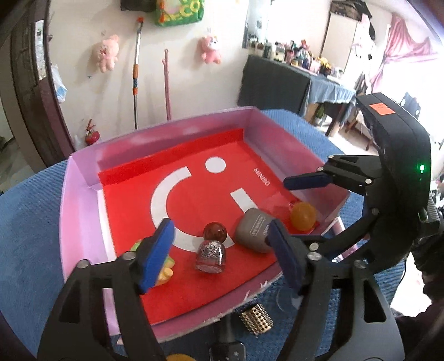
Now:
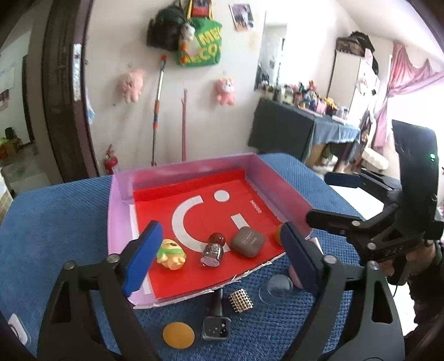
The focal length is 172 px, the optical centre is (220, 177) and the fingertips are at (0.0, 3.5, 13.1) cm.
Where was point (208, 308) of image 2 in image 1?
[215, 332]
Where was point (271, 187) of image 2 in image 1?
[278, 148]
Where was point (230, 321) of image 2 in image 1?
[244, 347]
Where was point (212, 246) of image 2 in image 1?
[209, 246]
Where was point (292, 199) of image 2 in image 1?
[308, 163]
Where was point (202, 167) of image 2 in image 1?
[187, 129]
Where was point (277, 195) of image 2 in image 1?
[287, 159]
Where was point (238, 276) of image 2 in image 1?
[252, 293]
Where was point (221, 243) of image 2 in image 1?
[222, 238]
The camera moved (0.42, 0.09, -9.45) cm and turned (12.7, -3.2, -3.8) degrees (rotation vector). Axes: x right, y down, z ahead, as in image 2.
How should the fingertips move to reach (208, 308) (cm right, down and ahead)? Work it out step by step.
Match in image 1: (215, 332)
Lens distortion: too large to triangulate
Estimated depth ≈ 17.5 cm
Right of the camera ≈ -1.5 cm
Down from the camera ≈ 17.2 cm
Offset = (right, down, depth) - fingertips = (-1.5, 17.2, 17.5) - (0.0, 3.5, 13.1) = (-1.5, 13.7, 4.4) cm
Would the fingertips close on that exact spot? no
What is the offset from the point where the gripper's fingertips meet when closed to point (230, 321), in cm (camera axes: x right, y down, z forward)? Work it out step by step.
Match in image 1: (244, 347)
Lens distortion: too large to triangulate
Estimated depth ≈ 15.3 cm
Right of the camera ≈ 1.2 cm
Down from the camera ≈ 17.5 cm
Offset = (right, down, depth) - fingertips = (1.2, 17.5, 15.3) - (0.0, 3.5, 13.1) = (1.2, 14.0, 2.2) cm
Would the fingertips close on that exact spot? no
